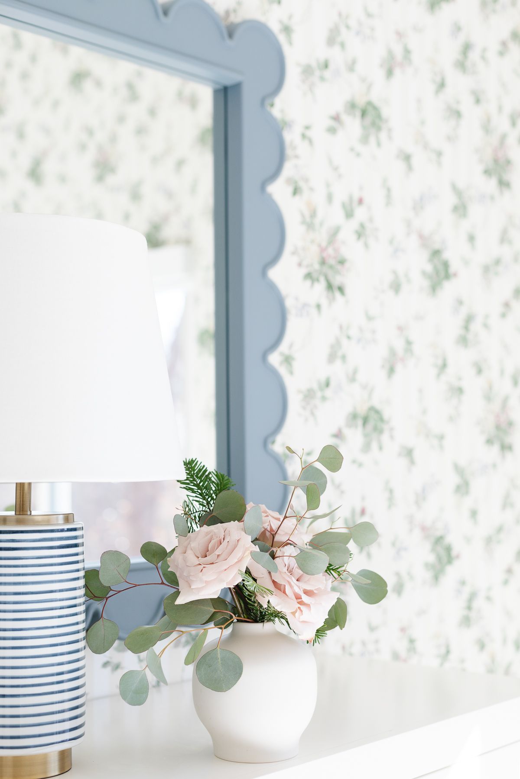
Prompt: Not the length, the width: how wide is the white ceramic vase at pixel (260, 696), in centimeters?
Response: 12.8 cm

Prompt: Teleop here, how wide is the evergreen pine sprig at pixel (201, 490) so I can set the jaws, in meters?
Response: 0.058 m

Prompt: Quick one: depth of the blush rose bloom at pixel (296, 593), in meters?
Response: 1.370 m

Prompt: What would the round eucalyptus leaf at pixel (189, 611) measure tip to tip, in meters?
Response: 0.050 m

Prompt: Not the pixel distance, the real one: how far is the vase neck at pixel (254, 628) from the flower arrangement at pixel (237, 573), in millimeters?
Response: 102 mm

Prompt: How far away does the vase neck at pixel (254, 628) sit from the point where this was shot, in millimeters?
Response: 1422 mm

